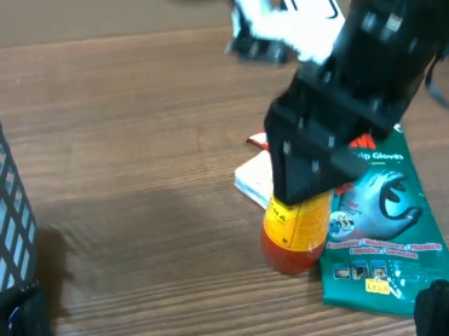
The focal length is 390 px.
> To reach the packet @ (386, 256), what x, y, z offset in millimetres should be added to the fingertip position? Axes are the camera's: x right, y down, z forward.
(143, 58, 283)
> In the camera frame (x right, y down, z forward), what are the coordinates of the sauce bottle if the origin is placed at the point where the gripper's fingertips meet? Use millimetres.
(47, 17, 233)
